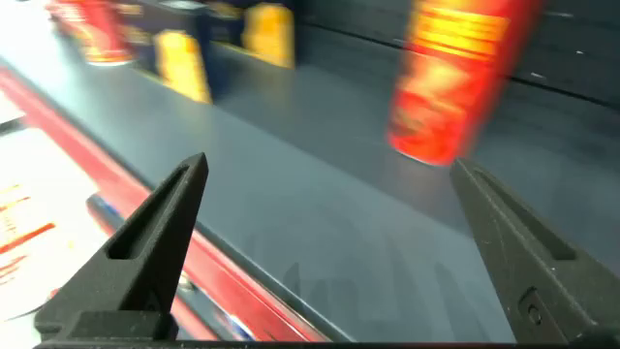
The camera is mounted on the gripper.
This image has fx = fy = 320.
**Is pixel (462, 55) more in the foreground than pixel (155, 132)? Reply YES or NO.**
YES

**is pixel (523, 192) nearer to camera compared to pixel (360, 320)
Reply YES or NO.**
NO

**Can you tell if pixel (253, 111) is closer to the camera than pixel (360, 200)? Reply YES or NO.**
NO

